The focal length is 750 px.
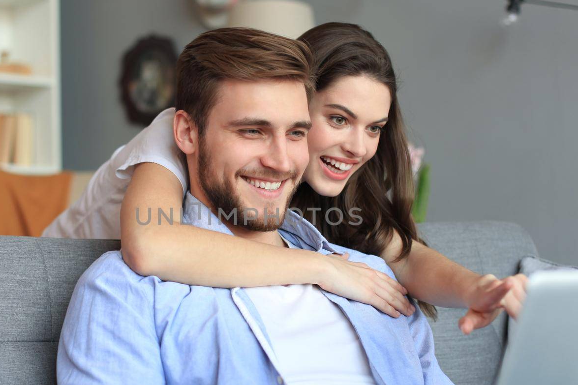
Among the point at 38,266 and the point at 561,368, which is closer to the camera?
the point at 561,368

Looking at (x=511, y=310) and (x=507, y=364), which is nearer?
(x=507, y=364)

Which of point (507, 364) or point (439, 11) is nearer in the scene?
point (507, 364)

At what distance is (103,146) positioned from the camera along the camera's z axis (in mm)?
4099

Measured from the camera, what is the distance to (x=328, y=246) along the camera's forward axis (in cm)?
145

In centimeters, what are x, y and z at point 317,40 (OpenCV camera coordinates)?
(6, -31, 155)

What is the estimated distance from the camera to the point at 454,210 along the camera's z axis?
106 inches

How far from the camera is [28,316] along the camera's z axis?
117cm

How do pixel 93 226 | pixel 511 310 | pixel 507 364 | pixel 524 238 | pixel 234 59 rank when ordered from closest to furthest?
pixel 507 364
pixel 511 310
pixel 234 59
pixel 93 226
pixel 524 238

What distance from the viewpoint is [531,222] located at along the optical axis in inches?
97.9

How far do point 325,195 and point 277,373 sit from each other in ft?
1.95

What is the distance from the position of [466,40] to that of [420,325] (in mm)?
1505

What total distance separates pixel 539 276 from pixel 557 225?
1.88 meters

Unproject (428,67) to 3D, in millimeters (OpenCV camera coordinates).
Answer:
(499, -451, 2740)

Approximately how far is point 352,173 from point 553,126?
1.07m

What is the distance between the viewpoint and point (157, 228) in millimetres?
1135

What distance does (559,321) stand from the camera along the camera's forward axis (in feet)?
2.27

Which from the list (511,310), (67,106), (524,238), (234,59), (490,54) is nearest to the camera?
(511,310)

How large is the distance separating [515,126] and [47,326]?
179 cm

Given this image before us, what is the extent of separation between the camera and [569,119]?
93.9 inches

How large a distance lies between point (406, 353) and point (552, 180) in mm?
1365

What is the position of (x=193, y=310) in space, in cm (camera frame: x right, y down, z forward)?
(-15, 18, 113)

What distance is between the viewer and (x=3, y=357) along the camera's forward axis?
1.13 metres
